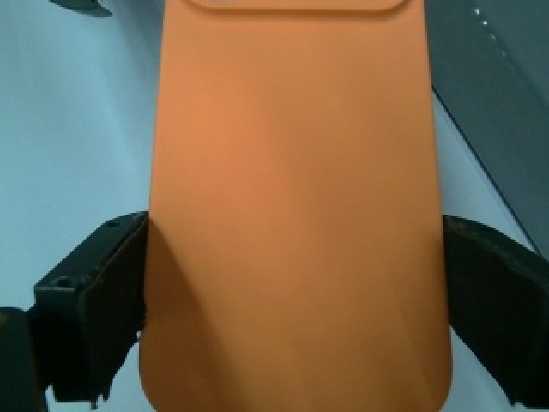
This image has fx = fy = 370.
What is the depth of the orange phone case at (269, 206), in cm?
8.1
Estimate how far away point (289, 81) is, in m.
0.09
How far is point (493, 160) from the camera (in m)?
0.16
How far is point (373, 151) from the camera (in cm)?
8.4
